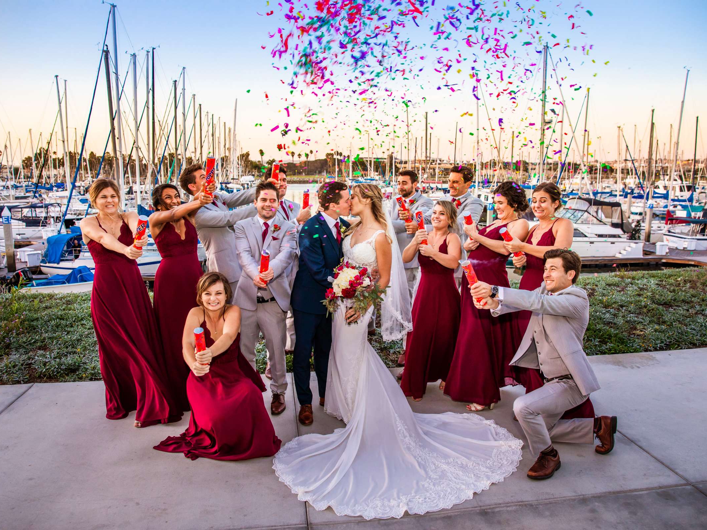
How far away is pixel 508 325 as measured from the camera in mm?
4898

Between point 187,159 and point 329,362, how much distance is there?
23.1 metres

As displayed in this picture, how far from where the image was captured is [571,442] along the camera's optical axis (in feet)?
13.3

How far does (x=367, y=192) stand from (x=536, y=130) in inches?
451

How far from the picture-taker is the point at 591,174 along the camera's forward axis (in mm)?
51237

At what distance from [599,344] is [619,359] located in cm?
52

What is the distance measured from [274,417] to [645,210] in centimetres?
2970

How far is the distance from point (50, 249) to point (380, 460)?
14606 mm

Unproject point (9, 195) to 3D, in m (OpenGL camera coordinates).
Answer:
(-24.34, 4.89, -34.54)

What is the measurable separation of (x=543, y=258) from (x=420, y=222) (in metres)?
1.23

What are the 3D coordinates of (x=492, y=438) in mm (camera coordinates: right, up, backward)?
(1176, -1469, -4096)

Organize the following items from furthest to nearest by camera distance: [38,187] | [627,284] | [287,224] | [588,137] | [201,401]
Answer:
[38,187]
[588,137]
[627,284]
[287,224]
[201,401]

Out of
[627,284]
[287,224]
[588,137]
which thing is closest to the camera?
[287,224]

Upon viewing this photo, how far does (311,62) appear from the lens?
5.64m

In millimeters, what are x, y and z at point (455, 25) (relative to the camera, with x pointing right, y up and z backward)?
(1238, 2911, -5885)

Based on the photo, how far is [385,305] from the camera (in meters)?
4.77

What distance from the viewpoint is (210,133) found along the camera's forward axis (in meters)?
31.7

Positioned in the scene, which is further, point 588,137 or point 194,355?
point 588,137

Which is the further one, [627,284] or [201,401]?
[627,284]

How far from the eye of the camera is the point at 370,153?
7.73 meters

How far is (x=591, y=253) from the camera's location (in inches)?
676

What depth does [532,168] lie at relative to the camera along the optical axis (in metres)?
33.4

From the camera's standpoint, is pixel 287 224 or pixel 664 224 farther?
pixel 664 224
